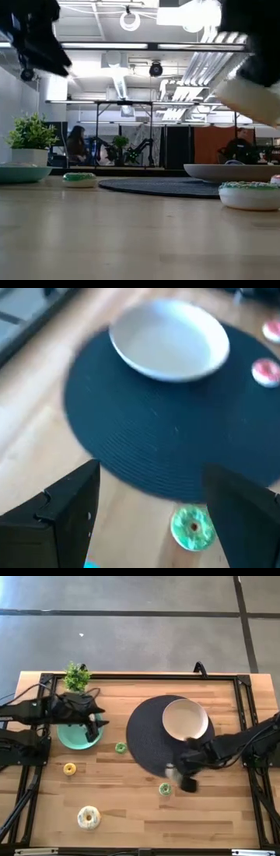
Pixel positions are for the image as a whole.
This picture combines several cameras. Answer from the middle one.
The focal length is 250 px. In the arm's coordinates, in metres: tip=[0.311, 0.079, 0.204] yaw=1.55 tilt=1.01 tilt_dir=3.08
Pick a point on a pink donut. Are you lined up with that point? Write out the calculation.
Pink donut: pixel (265, 370)
Going straight down, the gripper lands at: (131, 562)
Offset right in the picture ≈ 0.218 m
Offset up in the picture ≈ 0.280 m
Picture right, in the arm's axes = (cos(yaw), sin(yaw)) = (cos(1.55), sin(1.55)) = (0.021, 1.000)
Picture up, in the arm's axes = (-sin(yaw), cos(yaw)) = (-1.000, 0.021)
Move = offset right × picture right + offset up × picture up = 0.218 × (0.021, 1.000) + 0.280 × (-1.000, 0.021) = (-0.275, 0.224) m
New position = tip + move = (0.311, 0.079) + (-0.275, 0.224) = (0.036, 0.303) m
Length of the move = √((-0.275)² + 0.224²) = 0.355 m
Lined up (within 0.02 m)? 0.355 ≥ 0.02, so no
